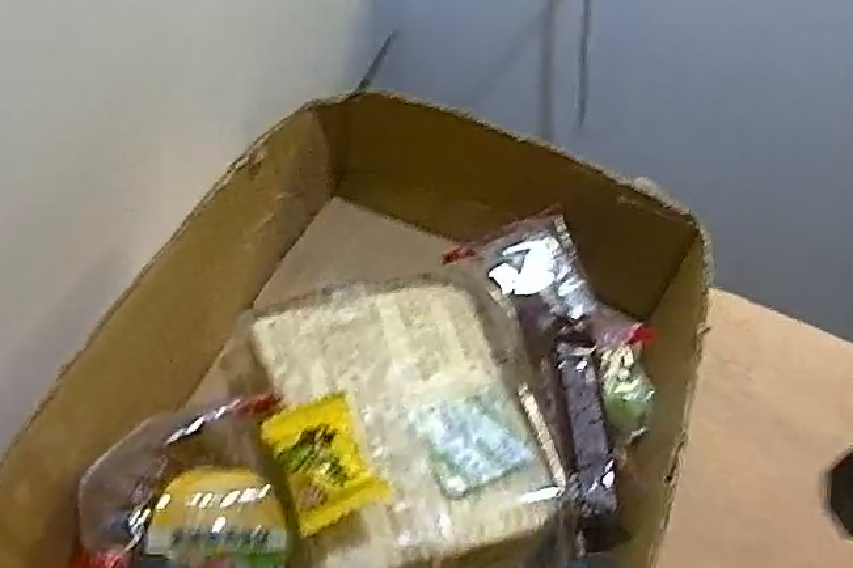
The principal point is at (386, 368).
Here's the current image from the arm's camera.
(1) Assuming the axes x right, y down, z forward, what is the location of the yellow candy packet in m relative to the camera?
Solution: (-0.017, 0.033, 0.228)
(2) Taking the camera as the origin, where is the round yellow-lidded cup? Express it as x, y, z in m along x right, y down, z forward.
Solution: (-0.046, 0.049, 0.222)
